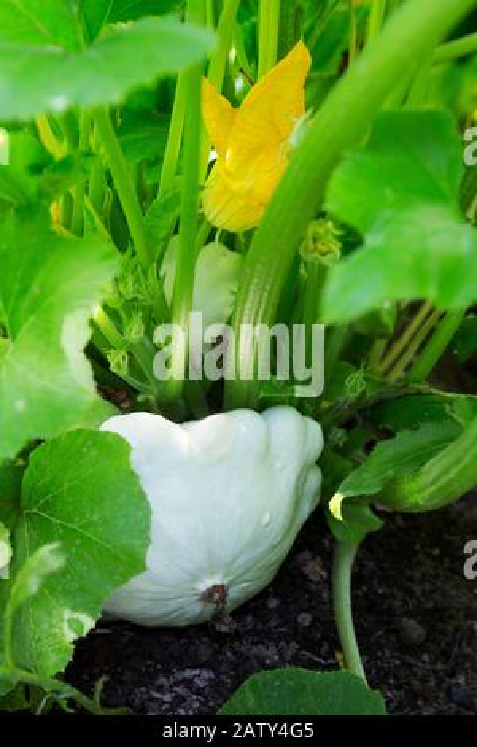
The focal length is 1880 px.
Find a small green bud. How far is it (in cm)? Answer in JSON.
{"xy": [321, 243], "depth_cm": 114.6}
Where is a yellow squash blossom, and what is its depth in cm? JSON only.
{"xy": [253, 142], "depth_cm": 117.3}
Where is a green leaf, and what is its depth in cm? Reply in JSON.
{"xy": [88, 539], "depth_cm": 114.3}
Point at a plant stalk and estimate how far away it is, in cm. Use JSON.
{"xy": [186, 237], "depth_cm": 117.9}
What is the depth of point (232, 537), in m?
1.210
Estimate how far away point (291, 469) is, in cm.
123.3
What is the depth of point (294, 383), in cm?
127.4
